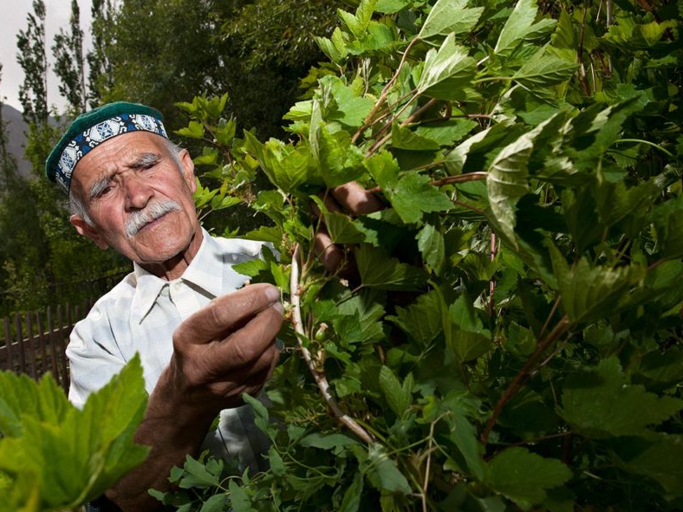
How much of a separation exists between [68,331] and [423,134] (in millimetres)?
11164

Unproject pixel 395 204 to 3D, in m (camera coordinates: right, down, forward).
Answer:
(0.05, -0.05, 0.51)

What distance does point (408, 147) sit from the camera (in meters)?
0.54

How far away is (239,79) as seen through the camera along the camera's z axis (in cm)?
1477

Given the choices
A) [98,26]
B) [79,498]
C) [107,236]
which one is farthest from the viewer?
[98,26]

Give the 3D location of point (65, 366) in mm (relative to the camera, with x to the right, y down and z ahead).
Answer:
(-5300, 2131, 9645)

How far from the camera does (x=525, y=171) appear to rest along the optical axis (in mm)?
447

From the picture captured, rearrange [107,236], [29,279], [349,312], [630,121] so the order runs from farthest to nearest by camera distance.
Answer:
[29,279] → [107,236] → [630,121] → [349,312]

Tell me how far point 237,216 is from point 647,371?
35.3ft

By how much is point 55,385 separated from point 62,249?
20.2 m

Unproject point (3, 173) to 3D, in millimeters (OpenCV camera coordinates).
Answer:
(-22940, -5580, 33498)

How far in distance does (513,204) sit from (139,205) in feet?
6.17

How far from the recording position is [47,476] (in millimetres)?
285

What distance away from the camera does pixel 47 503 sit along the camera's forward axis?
28 centimetres

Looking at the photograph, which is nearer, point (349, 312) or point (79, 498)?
point (79, 498)

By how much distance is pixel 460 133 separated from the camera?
1.94 ft

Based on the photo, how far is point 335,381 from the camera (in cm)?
55

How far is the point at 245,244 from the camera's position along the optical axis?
2344 millimetres

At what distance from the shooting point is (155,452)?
1.18m

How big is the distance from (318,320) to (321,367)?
0.17 feet

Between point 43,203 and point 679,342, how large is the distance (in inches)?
932

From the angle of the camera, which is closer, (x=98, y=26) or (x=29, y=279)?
(x=29, y=279)

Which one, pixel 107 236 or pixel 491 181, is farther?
pixel 107 236
